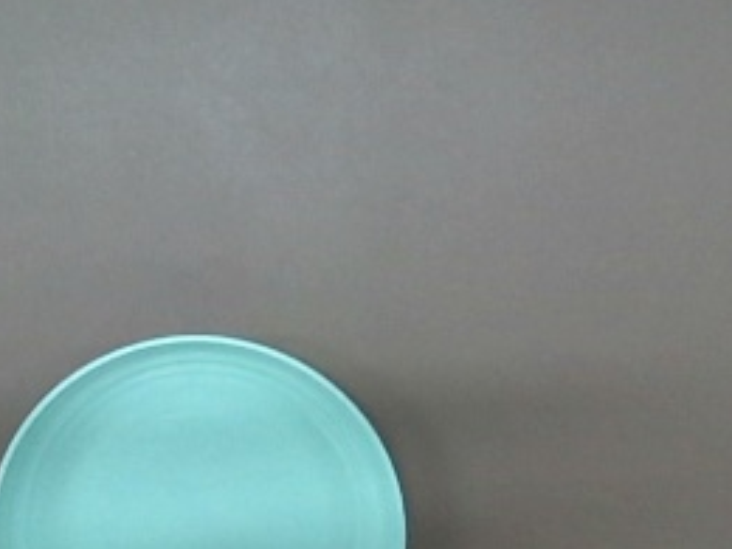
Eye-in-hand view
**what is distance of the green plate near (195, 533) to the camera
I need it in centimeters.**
around 53.1 cm

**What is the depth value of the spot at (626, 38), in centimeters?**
around 54.5 cm

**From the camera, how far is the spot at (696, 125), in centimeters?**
around 55.1 cm

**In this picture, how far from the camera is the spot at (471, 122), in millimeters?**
around 540 mm

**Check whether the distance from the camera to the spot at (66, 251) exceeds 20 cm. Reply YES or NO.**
YES

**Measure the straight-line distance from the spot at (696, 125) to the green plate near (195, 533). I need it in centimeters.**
around 32.1 cm

